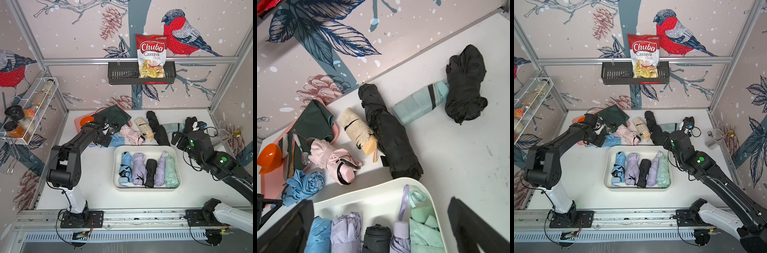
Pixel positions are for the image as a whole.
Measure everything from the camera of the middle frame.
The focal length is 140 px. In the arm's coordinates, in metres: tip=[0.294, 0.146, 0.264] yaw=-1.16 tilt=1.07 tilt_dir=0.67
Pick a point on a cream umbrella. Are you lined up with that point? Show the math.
Cream umbrella: at (355, 127)
Where the gripper would land if lowered straight down: (428, 214)
Offset right in the picture ≈ -0.179 m
Offset up in the picture ≈ 0.210 m
Picture right, in the arm's axes = (cos(yaw), sin(yaw)) = (cos(-1.16), sin(-1.16)) = (0.399, -0.917)
Picture up, in the arm's axes = (-sin(yaw), cos(yaw)) = (0.917, 0.399)
Move = offset right × picture right + offset up × picture up = -0.179 × (0.399, -0.917) + 0.210 × (0.917, 0.399) = (0.121, 0.248) m
Target = tip + move = (0.294, 0.146) + (0.121, 0.248) = (0.415, 0.394) m
Length of the move = √(0.121² + 0.248²) = 0.276 m
Lined up (within 0.02 m)? 0.276 ≥ 0.02, so no
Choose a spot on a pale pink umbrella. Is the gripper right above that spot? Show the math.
Pale pink umbrella: at (329, 157)
Where the gripper would land if lowered straight down: (428, 214)
Offset right in the picture ≈ -0.250 m
Offset up in the picture ≈ 0.129 m
Picture right, in the arm's axes = (cos(yaw), sin(yaw)) = (cos(-1.16), sin(-1.16)) = (0.399, -0.917)
Picture up, in the arm's axes = (-sin(yaw), cos(yaw)) = (0.917, 0.399)
Move = offset right × picture right + offset up × picture up = -0.250 × (0.399, -0.917) + 0.129 × (0.917, 0.399) = (0.019, 0.281) m
Target = tip + move = (0.294, 0.146) + (0.019, 0.281) = (0.313, 0.427) m
Length of the move = √(0.019² + 0.281²) = 0.282 m
Lined up (within 0.02 m)? 0.282 ≥ 0.02, so no
